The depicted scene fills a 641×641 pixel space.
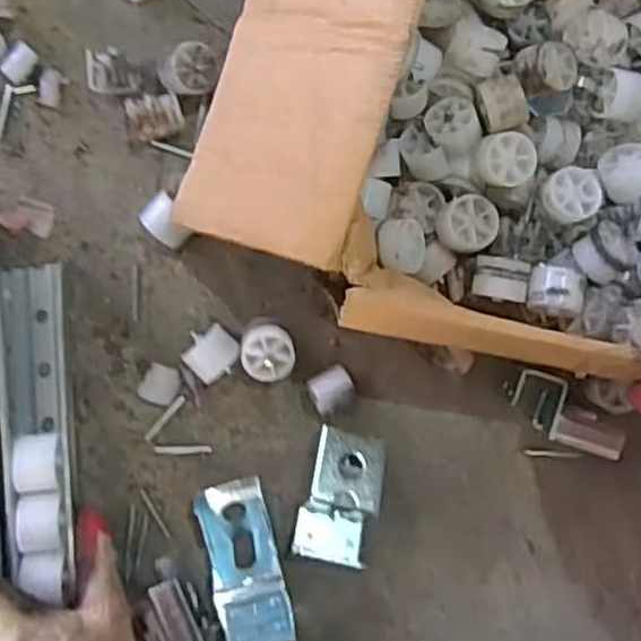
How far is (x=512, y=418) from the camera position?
21.47 inches

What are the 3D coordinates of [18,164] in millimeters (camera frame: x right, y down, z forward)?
(-207, -109, 495)

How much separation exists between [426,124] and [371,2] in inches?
3.83

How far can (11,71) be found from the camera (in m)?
0.48

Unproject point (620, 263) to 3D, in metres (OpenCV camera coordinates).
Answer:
(0.190, -0.039, 0.474)

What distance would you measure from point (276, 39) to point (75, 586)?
0.36 metres

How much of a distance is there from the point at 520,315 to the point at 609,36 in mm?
192

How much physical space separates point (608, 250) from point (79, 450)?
0.37 metres

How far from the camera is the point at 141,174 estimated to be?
1.657 ft

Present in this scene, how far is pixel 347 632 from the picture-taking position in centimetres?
55.2

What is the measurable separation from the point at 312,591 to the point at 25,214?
0.33 m

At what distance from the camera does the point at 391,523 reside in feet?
1.80

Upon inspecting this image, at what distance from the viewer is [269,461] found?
532 mm

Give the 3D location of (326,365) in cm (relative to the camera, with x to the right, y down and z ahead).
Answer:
(0.4, 2.8, 52.9)

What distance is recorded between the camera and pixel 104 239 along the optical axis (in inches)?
20.00

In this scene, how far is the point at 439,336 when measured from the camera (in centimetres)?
41.4

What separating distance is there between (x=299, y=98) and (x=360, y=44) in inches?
1.90

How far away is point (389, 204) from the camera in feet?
1.60
